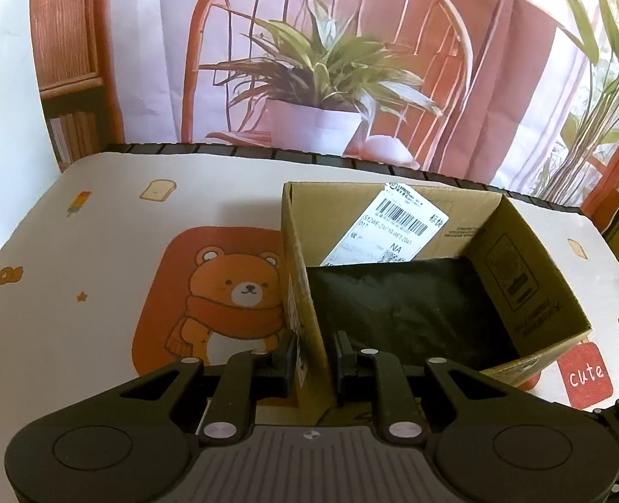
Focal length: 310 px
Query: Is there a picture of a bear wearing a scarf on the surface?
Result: Yes, there is.
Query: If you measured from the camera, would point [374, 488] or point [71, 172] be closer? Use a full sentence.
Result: Point [374, 488] and point [71, 172] differ in depth, and the closer of them is point [374, 488].
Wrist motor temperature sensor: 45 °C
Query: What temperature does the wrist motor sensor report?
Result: The wrist motor sensor reports 45 °C.
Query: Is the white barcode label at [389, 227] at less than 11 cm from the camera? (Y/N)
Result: N
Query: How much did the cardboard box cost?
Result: Can't tell from the photo.
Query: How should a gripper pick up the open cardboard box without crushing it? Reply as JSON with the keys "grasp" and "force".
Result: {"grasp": "pinch one upright wall near the rim", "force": "gentle"}
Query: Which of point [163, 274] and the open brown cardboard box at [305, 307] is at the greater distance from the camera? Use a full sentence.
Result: Ranking point [163, 274] and the open brown cardboard box at [305, 307] by depth, the farther comes out as point [163, 274].
